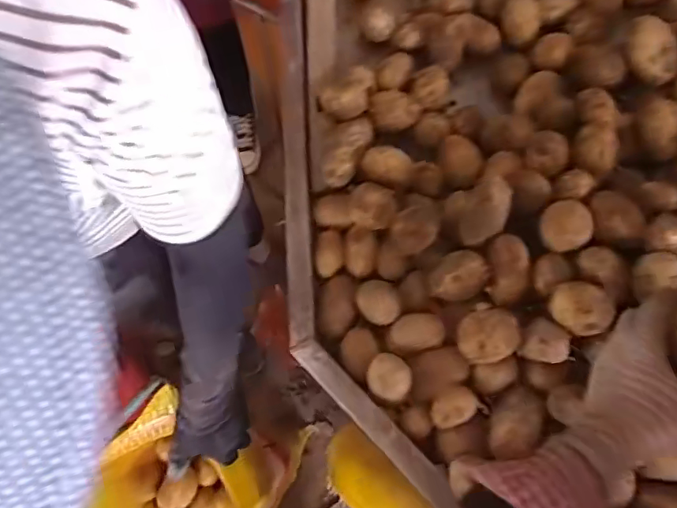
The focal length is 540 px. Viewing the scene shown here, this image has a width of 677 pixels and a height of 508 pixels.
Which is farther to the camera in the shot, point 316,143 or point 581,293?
point 316,143

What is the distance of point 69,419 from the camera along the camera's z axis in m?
0.137

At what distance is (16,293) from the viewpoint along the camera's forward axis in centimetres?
12.7

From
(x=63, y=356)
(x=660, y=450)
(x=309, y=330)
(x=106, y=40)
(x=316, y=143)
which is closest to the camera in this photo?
(x=63, y=356)

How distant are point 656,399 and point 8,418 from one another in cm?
39.8

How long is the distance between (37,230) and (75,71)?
0.440 feet

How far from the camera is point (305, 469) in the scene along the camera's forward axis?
1285 mm

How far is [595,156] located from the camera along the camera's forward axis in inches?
23.19

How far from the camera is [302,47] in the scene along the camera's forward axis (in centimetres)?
72.3

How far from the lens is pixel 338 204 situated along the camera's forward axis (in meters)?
0.650

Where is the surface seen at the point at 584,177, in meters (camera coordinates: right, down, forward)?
(0.262, -0.082, 0.575)

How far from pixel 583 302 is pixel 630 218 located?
0.121 meters

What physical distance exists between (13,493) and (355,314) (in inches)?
18.93

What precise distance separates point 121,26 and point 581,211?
1.546 feet

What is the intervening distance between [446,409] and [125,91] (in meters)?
0.415

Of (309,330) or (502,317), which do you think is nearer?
(502,317)

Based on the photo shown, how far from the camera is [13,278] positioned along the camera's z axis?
12.7 cm

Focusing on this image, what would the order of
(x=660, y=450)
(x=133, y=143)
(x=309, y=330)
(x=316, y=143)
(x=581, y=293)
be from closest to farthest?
(x=133, y=143) < (x=660, y=450) < (x=581, y=293) < (x=309, y=330) < (x=316, y=143)

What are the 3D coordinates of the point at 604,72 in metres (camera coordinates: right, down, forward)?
(0.322, -0.220, 0.652)

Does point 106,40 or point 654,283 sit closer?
point 106,40

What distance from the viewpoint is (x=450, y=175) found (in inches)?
25.67

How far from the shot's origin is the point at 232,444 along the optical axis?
2.201 ft

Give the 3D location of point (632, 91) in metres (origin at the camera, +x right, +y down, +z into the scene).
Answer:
(0.345, -0.190, 0.632)
